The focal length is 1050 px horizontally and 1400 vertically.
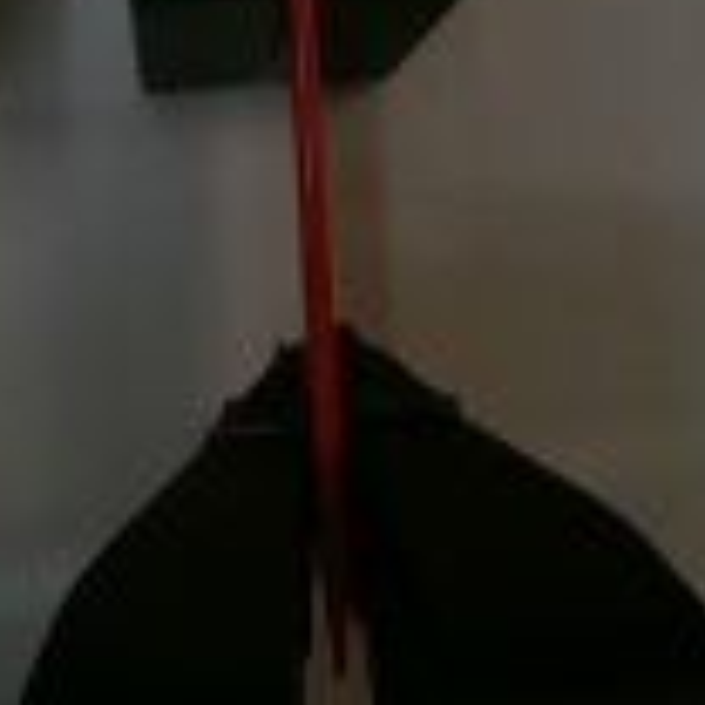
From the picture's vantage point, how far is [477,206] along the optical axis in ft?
0.575

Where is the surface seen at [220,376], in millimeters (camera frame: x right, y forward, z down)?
(-21, 164, 3)

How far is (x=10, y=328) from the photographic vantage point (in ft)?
0.517

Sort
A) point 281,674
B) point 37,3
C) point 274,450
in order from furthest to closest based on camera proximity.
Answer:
point 37,3
point 274,450
point 281,674

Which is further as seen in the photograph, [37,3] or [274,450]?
[37,3]

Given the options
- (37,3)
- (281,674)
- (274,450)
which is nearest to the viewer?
(281,674)

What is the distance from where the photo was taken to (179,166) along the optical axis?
0.542 ft

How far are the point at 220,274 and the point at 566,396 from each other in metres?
0.059

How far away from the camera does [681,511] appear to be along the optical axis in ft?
0.585

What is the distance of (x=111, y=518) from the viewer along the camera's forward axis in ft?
0.521

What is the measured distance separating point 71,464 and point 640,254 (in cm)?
9.8

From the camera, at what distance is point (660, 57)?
185 mm

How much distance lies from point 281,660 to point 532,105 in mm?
118

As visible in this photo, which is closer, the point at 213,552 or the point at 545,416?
the point at 213,552

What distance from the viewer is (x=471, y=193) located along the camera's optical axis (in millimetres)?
175

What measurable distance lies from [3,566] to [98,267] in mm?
36

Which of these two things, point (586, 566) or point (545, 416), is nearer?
point (586, 566)

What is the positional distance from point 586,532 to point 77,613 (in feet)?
0.139

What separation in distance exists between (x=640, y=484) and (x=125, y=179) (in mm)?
92

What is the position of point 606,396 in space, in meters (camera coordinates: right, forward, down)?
(0.042, 0.177, 0.005)

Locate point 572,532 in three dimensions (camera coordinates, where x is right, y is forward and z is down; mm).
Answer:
(19, 91, 11)

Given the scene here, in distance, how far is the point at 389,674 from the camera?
113 mm

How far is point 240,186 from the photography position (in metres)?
0.167
